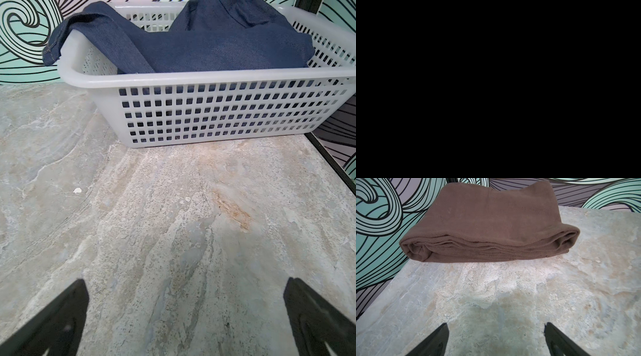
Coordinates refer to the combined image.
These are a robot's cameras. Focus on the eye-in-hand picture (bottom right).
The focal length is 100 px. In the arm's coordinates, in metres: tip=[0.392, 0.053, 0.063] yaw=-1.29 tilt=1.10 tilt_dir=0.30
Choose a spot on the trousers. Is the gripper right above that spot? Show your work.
Trousers: pixel (487, 224)
Where the gripper would land: (497, 334)
Error right in the picture ≈ -0.019 m
Error up in the picture ≈ 0.204 m
Picture right, in the arm's axes = (cos(yaw), sin(yaw)) = (cos(-1.29), sin(-1.29)) = (0.277, -0.961)
Picture up, in the arm's axes = (-sin(yaw), cos(yaw)) = (0.961, 0.277)
Move = error right × picture right + error up × picture up = -0.019 × (0.277, -0.961) + 0.204 × (0.961, 0.277) = (0.191, 0.075) m
New position = tip + move = (0.392, 0.053) + (0.191, 0.075) = (0.583, 0.128) m
Length of the move = √(0.191² + 0.075²) = 0.205 m
Lined up (within 0.02 m)? 0.205 ≥ 0.02, so no
